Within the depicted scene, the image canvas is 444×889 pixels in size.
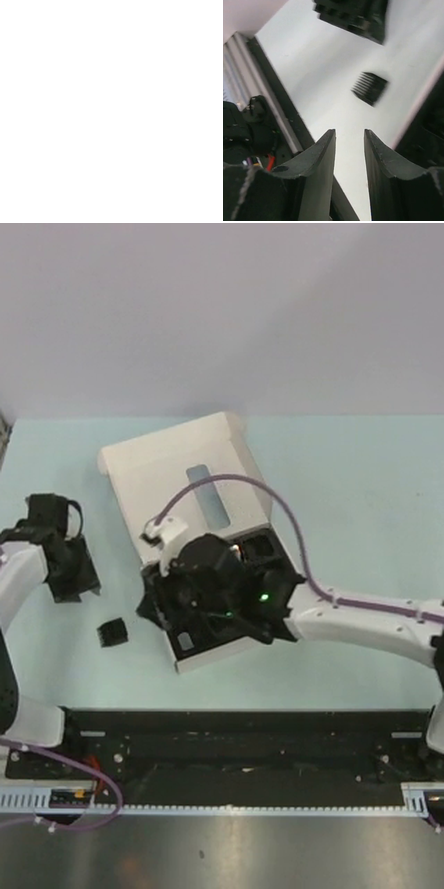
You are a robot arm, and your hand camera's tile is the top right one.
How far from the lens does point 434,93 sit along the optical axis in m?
0.239

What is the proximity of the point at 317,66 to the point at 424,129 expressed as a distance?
24.3 centimetres

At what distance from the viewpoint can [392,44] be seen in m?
0.332

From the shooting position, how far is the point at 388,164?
8.1 cm

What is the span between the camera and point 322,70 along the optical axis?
0.387 meters

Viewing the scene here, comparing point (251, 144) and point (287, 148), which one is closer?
point (251, 144)

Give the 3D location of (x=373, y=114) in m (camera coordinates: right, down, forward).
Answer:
(0.067, 0.007, 0.324)

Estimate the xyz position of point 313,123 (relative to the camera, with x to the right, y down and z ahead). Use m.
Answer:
(-0.037, 0.023, 0.375)

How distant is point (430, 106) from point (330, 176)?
0.603 feet

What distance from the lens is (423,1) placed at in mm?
320

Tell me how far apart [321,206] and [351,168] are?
24.6 centimetres

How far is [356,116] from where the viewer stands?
338 mm

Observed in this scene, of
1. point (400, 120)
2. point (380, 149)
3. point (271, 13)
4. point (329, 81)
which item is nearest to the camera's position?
point (380, 149)

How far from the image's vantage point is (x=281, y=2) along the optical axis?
47.8cm

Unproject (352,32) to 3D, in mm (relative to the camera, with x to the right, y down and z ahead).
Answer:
(23, -92, 227)

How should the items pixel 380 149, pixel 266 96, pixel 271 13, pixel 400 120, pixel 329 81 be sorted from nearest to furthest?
1. pixel 380 149
2. pixel 400 120
3. pixel 329 81
4. pixel 266 96
5. pixel 271 13

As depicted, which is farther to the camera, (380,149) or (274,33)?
(274,33)

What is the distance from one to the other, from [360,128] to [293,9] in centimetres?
32.3

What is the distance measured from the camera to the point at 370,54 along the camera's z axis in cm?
34.6

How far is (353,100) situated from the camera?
13.61 inches

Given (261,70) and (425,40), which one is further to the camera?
(261,70)

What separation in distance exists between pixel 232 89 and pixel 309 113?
0.761ft

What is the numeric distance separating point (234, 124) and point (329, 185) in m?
0.243
